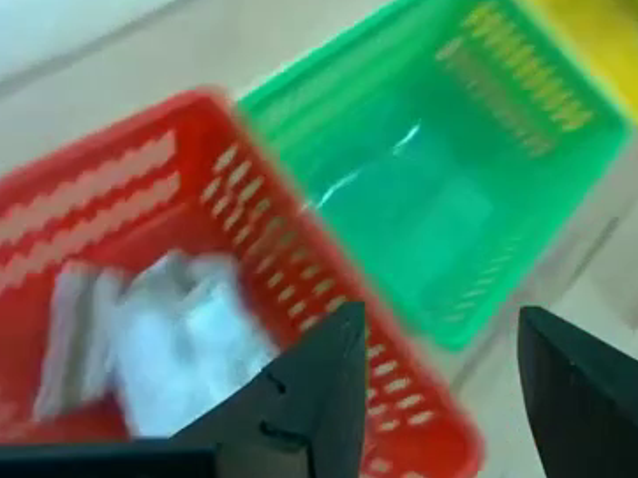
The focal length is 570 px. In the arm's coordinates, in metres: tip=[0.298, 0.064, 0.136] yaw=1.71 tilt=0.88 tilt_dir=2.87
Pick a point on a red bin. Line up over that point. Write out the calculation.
Red bin: at (43, 261)
Spot straight below the gripper: (276, 411)
Offset right in the picture ≈ -0.087 m
Offset up in the picture ≈ 0.041 m
Picture right, in the arm's axes = (cos(yaw), sin(yaw)) = (cos(1.71), sin(1.71)) = (-0.139, 0.990)
Picture up, in the arm's axes = (-sin(yaw), cos(yaw)) = (-0.990, -0.139)
Move = offset right × picture right + offset up × picture up = -0.087 × (-0.139, 0.990) + 0.041 × (-0.990, -0.139) = (-0.028, -0.092) m
Target = tip + move = (0.298, 0.064) + (-0.028, -0.092) = (0.270, -0.028) m
Length of the move = √((-0.028)² + (-0.092)²) = 0.096 m
Lined up to begin with (within 0.02 m)? 0.096 ≥ 0.02, so no
